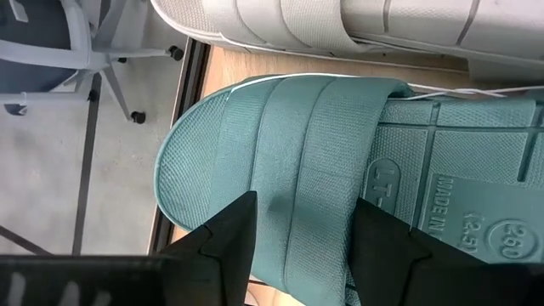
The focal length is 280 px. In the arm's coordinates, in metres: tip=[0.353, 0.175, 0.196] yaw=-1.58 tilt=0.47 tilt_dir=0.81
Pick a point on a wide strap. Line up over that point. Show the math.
Wide strap: at (307, 145)
Spot straight below the gripper: (299, 203)
Error right in the image ≈ 0.005 m
Error up in the image ≈ 0.022 m
Image right, in the arm's axes = (cos(yaw), sin(yaw)) = (cos(-1.58), sin(-1.58)) = (-0.009, -1.000)
Image up, in the arm's axes = (-sin(yaw), cos(yaw)) = (1.000, -0.009)
Move = error right × image right + error up × image up = 0.005 × (-0.009, -1.000) + 0.022 × (1.000, -0.009) = (0.022, -0.005) m
Goal = tip + move = (0.353, 0.175) + (0.022, -0.005) = (0.375, 0.170) m
Distance to move = √(0.022² + (-0.005)²) = 0.023 m
Lined up already (within 0.02 m)? 0.023 ≥ 0.02, so no
